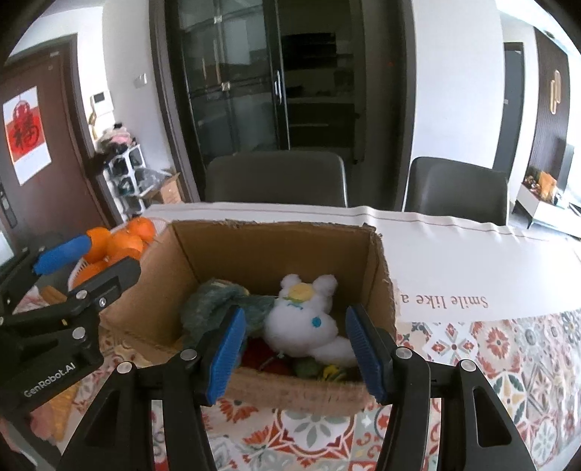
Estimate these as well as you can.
Depth estimate for point 119,236, please. 30.8 centimeters
Tell me the distance from the viewpoint to point 480,188. 48.2 centimeters
Say which is nearer to the lens: point 207,145 or point 280,230. point 280,230
Would you say point 360,101 lies more than 220 centimeters from where the camera is? (yes/no) no
